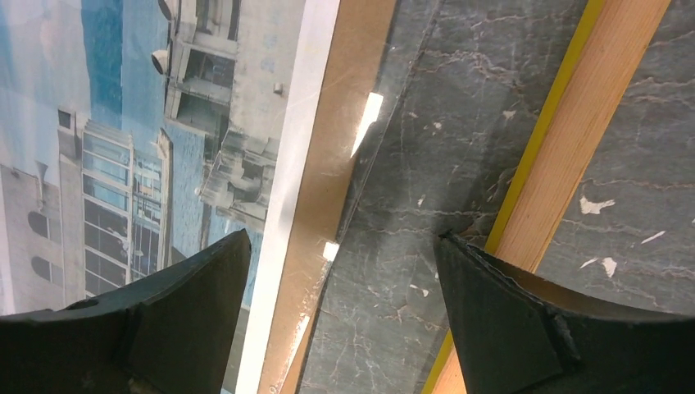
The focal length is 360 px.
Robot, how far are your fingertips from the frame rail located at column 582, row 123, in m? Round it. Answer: 0.10
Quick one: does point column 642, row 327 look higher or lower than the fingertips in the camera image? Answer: lower
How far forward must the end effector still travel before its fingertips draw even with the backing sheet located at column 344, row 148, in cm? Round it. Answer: 3
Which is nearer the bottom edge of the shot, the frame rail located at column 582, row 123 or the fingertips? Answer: the fingertips
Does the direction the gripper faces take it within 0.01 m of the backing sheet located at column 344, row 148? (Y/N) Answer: N
